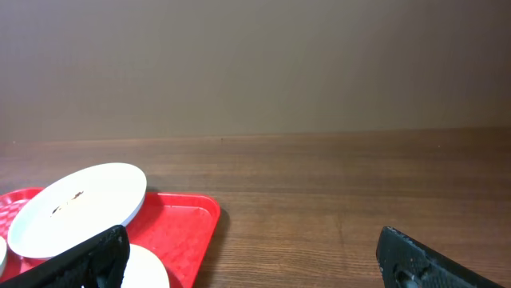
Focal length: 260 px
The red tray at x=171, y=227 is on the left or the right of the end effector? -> Left.
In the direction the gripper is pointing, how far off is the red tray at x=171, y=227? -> 204 mm.
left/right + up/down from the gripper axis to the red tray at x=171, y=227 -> 115 mm to the left, 184 mm down.
